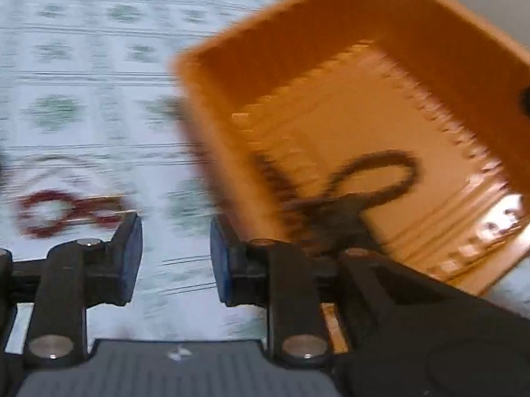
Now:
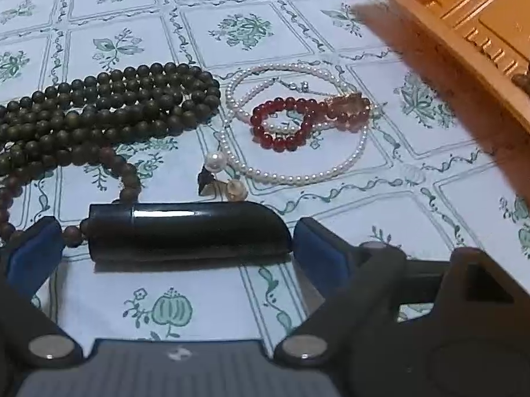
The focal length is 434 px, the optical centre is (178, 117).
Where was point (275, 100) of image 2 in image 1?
[44, 191]
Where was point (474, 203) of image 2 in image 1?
[197, 316]
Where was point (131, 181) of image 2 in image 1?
out of view
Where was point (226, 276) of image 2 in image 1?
out of view
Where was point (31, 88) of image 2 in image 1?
out of view
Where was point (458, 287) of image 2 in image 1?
on the gripper
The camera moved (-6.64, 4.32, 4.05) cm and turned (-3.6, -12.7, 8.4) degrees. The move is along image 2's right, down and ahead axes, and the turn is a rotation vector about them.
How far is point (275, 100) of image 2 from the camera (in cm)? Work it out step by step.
Match in image 1: (44, 191)
Lens distortion: too large to triangulate
Depth by eye ≈ 22.0 cm
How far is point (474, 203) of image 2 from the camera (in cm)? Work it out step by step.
Match in image 1: (197, 316)
Lens distortion: too large to triangulate
Depth by eye ≈ 16.0 cm
